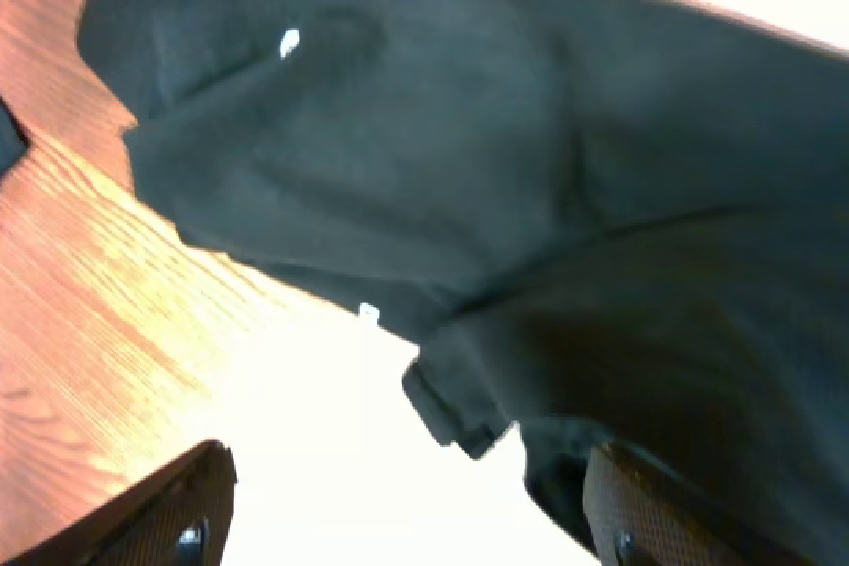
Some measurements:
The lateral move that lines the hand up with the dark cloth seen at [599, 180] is 67 millimeters right.
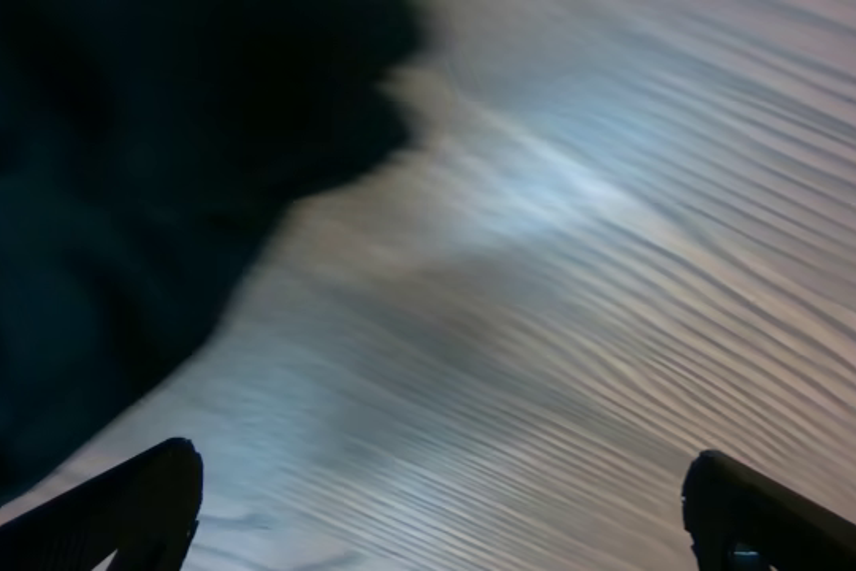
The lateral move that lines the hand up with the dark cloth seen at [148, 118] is 87 millimeters left.
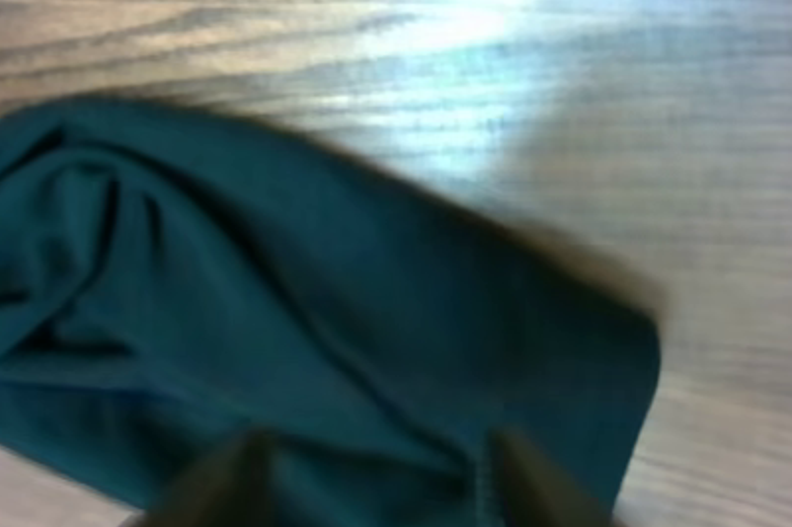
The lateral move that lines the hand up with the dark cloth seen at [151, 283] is 87 millimeters left.
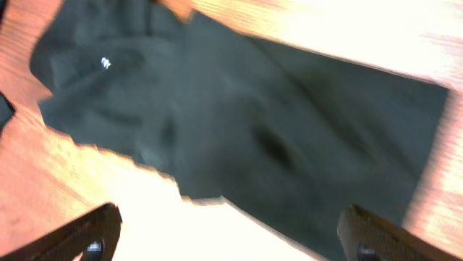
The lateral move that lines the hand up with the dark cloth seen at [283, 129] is 47 millimeters right.
